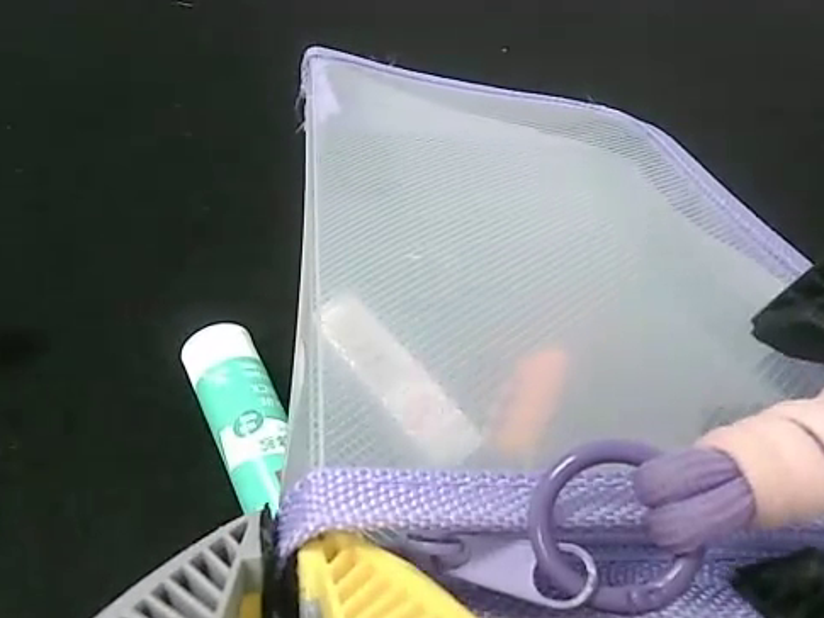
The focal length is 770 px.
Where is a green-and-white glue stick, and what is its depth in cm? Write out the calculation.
Pixel: (237, 416)
Endpoints: (211, 431), (280, 403)
Size in pixels = sqrt((280 - 211)^2 + (431 - 403)^2) = 74 px
Real size ≈ 1.9 cm
Depth = focal length * real size / size in pixels = 770 * 1.9 / 74 = 19.8 cm
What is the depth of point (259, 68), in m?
0.30
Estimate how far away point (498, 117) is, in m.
0.28
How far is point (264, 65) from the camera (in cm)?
30.6
